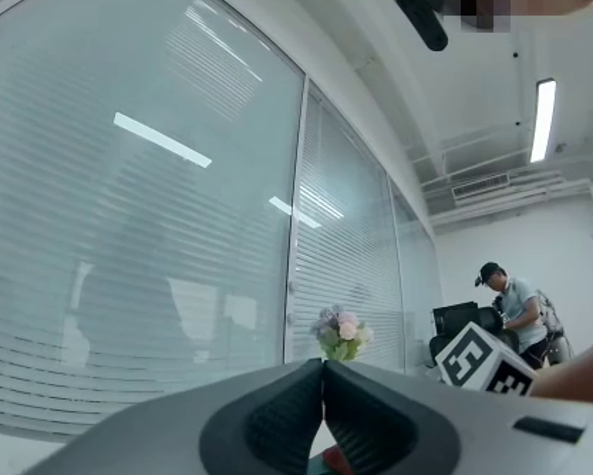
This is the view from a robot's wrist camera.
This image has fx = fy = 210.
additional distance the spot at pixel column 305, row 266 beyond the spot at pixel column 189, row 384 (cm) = 33.4
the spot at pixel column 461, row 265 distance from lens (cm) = 272.9
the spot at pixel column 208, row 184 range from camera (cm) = 53.3
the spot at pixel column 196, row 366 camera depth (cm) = 39.7
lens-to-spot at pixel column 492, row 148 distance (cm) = 223.8
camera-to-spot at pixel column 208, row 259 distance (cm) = 48.7
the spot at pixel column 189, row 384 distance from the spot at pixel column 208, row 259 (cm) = 27.8
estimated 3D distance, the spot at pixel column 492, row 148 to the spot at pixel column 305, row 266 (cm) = 342.9
